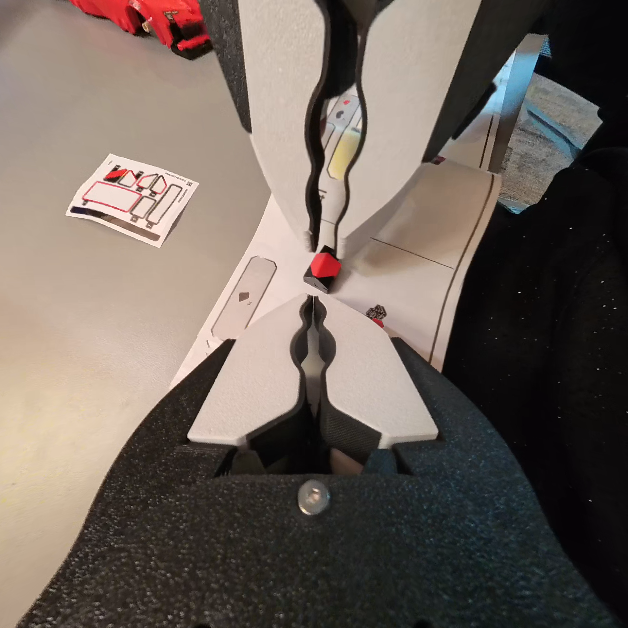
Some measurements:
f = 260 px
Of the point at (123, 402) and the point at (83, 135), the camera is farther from the point at (83, 135).
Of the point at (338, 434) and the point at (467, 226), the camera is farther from the point at (467, 226).
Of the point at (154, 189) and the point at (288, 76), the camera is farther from the point at (154, 189).
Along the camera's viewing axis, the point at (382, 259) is 159 millimeters out.
